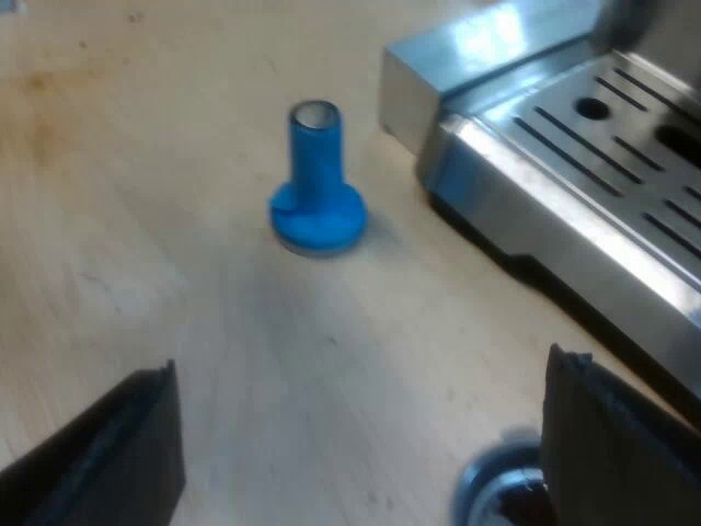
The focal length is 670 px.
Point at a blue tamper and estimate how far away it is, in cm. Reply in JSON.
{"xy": [319, 186], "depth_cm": 32.0}
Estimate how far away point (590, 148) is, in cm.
32.8
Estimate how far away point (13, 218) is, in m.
0.34
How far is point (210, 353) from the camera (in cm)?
30.0
